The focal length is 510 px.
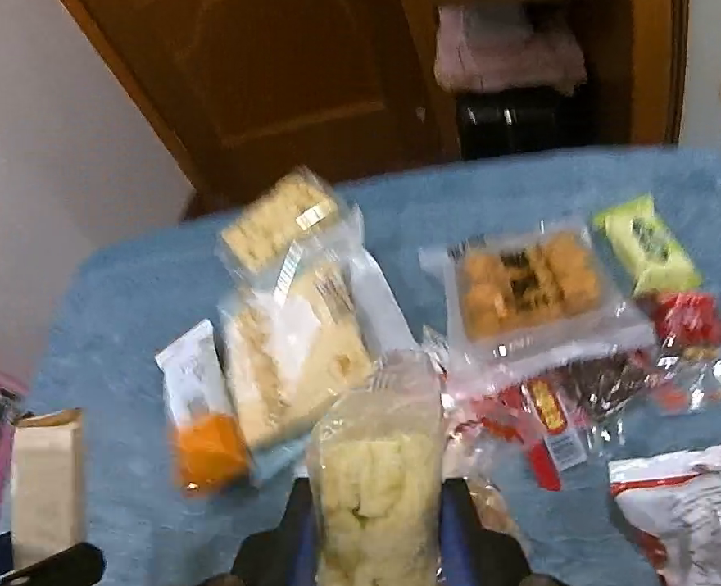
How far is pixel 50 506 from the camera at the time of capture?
0.167 m

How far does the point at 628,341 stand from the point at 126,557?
0.340 m

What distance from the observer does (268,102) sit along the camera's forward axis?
1385 mm

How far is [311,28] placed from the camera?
117.8 centimetres

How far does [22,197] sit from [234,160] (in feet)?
2.394

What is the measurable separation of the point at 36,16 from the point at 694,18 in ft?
4.668

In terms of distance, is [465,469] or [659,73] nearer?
[465,469]

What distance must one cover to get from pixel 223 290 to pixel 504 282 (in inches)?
9.07

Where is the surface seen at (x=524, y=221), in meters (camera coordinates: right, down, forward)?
(0.114, -0.052, 0.338)

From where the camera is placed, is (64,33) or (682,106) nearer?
(682,106)

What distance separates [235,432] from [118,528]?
5.02 inches

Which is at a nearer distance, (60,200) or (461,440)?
(461,440)

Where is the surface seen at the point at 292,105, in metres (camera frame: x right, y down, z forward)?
(-0.200, -0.552, 1.390)

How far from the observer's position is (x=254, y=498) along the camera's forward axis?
0.282m

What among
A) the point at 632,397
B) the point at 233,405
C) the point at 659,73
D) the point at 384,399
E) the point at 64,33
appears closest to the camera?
the point at 384,399

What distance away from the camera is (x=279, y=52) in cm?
124.2

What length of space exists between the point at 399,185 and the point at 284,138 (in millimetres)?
1185

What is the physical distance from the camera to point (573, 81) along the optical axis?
2.654ft

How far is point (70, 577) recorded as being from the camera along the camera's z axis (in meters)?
0.145

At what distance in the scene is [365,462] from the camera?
11.2 centimetres

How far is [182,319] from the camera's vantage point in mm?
396

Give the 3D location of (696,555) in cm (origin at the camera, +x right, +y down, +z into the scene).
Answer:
(13.8, 10.2, 14.9)

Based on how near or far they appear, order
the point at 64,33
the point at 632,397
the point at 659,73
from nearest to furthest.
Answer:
the point at 632,397 → the point at 659,73 → the point at 64,33
